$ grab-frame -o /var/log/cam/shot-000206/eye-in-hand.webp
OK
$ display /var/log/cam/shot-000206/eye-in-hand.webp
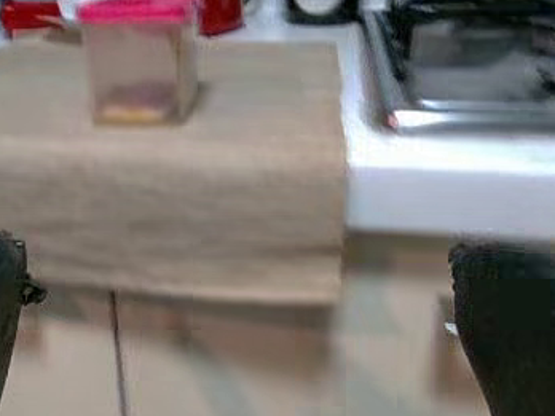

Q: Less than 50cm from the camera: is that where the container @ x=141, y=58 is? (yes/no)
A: Yes.
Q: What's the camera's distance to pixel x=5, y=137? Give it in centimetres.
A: Relative to the camera, pixel x=5, y=137 sits at a depth of 34cm.
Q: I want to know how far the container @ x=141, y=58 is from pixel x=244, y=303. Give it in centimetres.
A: The straight-line distance between the container @ x=141, y=58 and pixel x=244, y=303 is 15cm.
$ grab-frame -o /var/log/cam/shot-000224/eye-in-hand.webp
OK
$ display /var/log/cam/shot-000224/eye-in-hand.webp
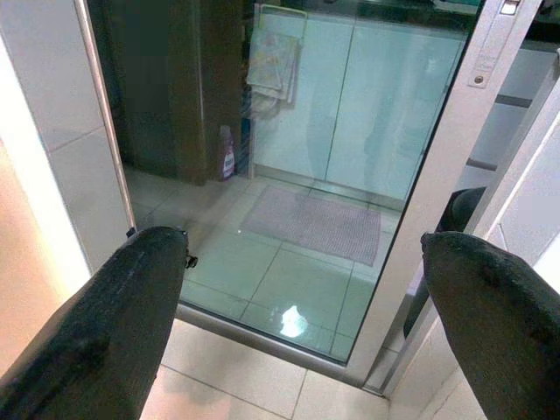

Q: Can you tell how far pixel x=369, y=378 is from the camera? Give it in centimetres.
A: Relative to the camera, pixel x=369, y=378 sits at a depth of 86cm.
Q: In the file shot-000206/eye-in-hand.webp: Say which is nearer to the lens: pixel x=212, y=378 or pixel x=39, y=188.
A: Depth-wise, of pixel x=212, y=378 and pixel x=39, y=188, the nearer is pixel x=39, y=188.
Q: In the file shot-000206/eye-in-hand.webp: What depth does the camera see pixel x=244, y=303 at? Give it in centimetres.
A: The camera depth at pixel x=244, y=303 is 38cm.
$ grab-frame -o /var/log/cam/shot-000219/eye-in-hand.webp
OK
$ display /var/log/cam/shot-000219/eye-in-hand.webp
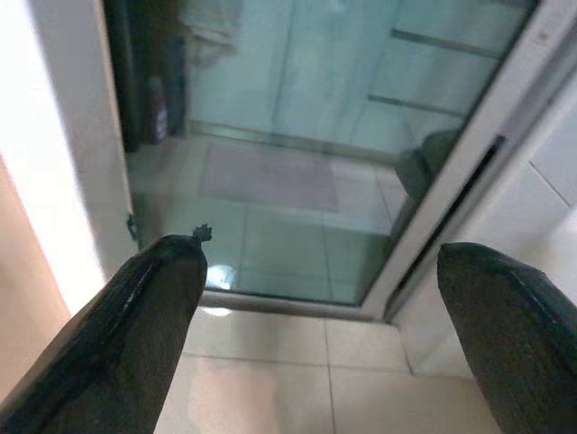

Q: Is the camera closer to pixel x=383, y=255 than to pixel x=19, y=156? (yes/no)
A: No.
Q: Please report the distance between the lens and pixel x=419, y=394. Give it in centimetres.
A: The estimated depth of pixel x=419, y=394 from the camera is 85cm.
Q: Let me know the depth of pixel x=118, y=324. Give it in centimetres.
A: In camera coordinates, pixel x=118, y=324 has a depth of 6cm.
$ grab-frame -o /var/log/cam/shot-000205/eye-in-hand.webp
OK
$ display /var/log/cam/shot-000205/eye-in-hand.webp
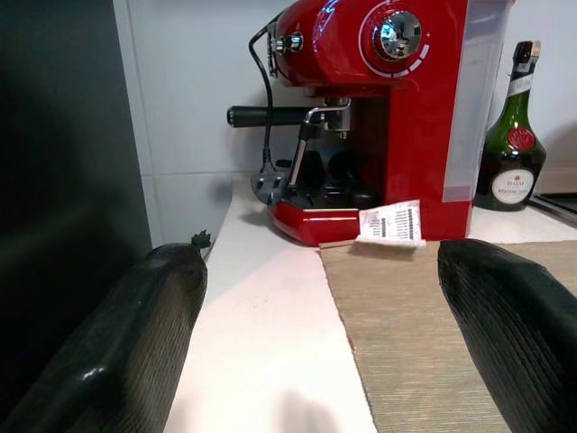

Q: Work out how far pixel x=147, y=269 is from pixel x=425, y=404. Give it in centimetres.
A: The distance from pixel x=147, y=269 to pixel x=425, y=404 is 20cm.
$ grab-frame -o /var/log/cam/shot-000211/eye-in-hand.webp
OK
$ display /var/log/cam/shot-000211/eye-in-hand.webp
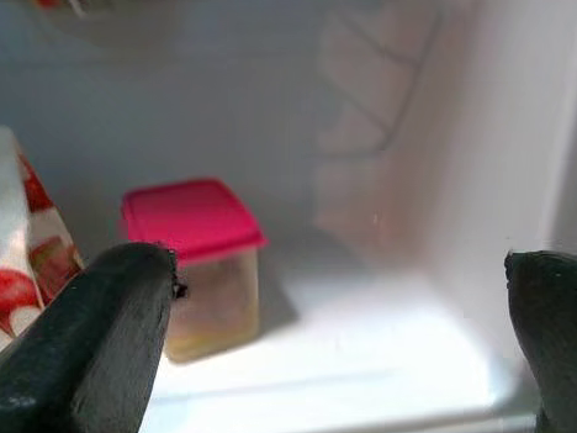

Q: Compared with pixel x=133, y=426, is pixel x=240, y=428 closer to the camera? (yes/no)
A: No.
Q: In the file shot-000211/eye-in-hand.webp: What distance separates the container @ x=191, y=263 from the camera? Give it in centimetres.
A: The camera is separated from the container @ x=191, y=263 by 24cm.
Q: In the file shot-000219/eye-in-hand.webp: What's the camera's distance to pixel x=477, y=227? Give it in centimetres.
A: The camera depth at pixel x=477, y=227 is 75cm.
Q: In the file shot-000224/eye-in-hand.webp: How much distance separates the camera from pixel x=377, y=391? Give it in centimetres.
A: Pixel x=377, y=391 sits 85cm from the camera.
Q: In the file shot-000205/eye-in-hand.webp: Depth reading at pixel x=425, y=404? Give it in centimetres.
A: The distance between the camera and pixel x=425, y=404 comes out to 21cm.
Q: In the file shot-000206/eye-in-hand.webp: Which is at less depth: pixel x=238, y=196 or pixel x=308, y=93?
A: Between pixel x=308, y=93 and pixel x=238, y=196, the nearer to the camera turns out to be pixel x=238, y=196.
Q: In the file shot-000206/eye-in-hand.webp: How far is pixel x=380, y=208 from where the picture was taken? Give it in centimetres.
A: Looking through the camera, pixel x=380, y=208 is about 33cm away.
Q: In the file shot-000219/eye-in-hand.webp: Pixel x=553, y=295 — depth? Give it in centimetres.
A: From the lens, pixel x=553, y=295 is about 7cm away.
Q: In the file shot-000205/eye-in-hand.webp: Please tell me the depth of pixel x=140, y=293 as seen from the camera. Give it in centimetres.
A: Pixel x=140, y=293 lies at roughly 7cm from the camera.
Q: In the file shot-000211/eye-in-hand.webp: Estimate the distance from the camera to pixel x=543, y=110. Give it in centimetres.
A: Along the camera's viewing axis, pixel x=543, y=110 is 19cm out.
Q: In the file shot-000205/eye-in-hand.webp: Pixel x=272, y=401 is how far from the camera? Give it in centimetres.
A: Looking through the camera, pixel x=272, y=401 is about 21cm away.
